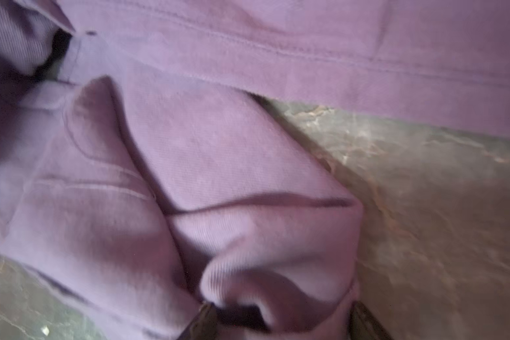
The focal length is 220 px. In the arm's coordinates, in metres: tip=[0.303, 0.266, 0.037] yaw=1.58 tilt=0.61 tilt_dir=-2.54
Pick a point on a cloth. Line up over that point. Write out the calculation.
Cloth: pixel (145, 189)
Going straight down, the gripper lands at: (281, 319)
Gap right in the image ≈ -0.076 m
Gap up in the image ≈ 0.053 m
Image right, in the arm's axes = (cos(yaw), sin(yaw)) = (cos(1.58), sin(1.58)) = (-0.009, 1.000)
Image up, in the arm's axes = (-sin(yaw), cos(yaw)) = (-1.000, -0.009)
Move = gap right · image right + gap up · image up = -0.076 · (-0.009, 1.000) + 0.053 · (-1.000, -0.009) = (-0.052, -0.076) m
New position = tip + move = (0.303, 0.266) + (-0.052, -0.076) = (0.251, 0.190) m
Distance to move = √((-0.052)² + (-0.076)²) = 0.092 m
Already lined up (within 0.02 m)? 0.092 ≥ 0.02, so no
